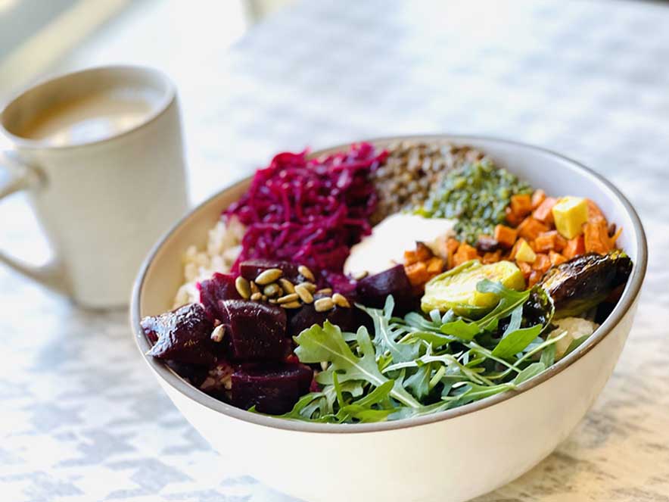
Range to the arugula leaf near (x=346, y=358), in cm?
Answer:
Approximately 44.0 centimeters
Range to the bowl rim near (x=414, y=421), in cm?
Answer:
Approximately 39.9 centimeters
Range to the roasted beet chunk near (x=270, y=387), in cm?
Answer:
Approximately 43.7 centimeters
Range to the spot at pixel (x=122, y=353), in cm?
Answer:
Approximately 55.3 centimeters
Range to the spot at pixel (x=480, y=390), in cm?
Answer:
Approximately 41.4 centimeters
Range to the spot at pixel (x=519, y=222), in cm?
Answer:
Approximately 51.2 centimeters
